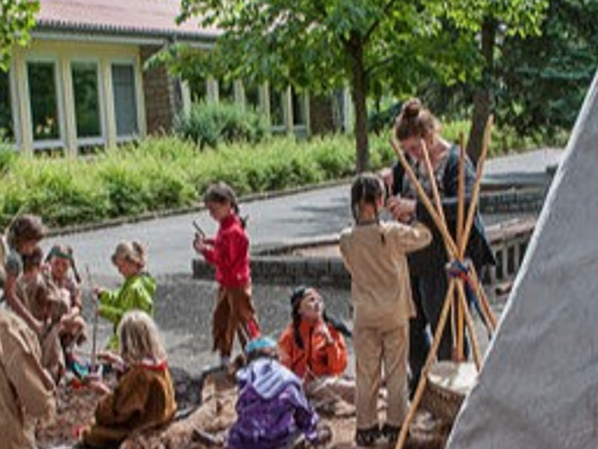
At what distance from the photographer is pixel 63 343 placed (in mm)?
7835

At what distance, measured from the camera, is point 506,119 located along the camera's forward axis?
2328 cm

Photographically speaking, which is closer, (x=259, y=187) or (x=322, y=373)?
(x=322, y=373)

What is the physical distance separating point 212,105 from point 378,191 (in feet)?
72.6

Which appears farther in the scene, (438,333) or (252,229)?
(252,229)

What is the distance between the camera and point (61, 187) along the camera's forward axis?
1866cm

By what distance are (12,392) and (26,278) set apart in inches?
161

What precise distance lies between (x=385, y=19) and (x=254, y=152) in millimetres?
13486

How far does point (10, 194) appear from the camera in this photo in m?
17.8

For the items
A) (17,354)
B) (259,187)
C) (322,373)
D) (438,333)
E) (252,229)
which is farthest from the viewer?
(259,187)

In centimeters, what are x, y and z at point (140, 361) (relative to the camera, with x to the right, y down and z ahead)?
(-94, 81, 652)

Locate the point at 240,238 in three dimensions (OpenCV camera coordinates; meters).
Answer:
(-0.42, 0.10, 7.89)

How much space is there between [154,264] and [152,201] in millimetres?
6333

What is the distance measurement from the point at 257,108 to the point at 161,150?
22.7ft

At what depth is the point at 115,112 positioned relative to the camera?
90.3 ft

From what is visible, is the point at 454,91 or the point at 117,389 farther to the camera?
the point at 454,91

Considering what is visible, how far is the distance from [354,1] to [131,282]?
186 inches

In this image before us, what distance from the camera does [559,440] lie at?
3657 millimetres

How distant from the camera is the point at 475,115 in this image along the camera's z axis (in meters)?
20.1

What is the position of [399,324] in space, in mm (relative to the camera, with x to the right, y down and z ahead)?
(539, 541, 5984)

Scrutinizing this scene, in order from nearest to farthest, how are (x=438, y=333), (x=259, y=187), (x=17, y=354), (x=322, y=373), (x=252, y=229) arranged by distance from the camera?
(x=17, y=354), (x=438, y=333), (x=322, y=373), (x=252, y=229), (x=259, y=187)

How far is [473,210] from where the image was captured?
6.01 metres

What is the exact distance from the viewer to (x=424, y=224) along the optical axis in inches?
250
